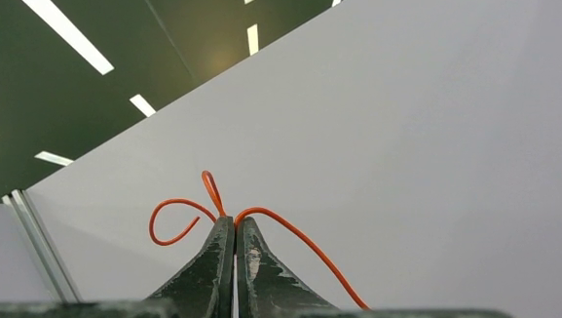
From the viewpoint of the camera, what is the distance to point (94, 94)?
2643 millimetres

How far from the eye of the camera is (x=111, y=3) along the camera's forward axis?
2.156 meters

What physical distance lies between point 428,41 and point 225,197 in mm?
443

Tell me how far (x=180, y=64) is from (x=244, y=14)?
0.545 meters

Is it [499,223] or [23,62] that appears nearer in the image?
[499,223]

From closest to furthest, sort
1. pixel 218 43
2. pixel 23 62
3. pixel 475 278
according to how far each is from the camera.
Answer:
pixel 475 278
pixel 23 62
pixel 218 43

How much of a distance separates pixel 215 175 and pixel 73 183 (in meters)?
0.264

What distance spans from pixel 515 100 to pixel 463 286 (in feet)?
1.062

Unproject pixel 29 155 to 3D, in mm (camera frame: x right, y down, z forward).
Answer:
(-1775, -25, 2810)

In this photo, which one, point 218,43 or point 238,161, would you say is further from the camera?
point 218,43

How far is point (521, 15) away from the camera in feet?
2.497

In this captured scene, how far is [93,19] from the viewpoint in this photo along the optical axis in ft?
7.160

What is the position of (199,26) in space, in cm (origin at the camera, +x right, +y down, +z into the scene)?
(-51.0, -81.3, 258.4)

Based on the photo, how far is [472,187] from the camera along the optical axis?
0.736m

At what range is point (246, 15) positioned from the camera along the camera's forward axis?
8.777 feet

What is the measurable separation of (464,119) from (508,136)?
0.078m

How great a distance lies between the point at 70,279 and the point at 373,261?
537 millimetres

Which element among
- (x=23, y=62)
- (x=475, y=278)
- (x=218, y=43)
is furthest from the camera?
(x=218, y=43)

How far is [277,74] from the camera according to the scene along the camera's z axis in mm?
755

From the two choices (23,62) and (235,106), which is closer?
(235,106)

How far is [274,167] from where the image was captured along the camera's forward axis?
0.739 metres

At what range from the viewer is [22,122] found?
2519mm

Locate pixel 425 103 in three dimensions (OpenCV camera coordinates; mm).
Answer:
(244, -94, 748)
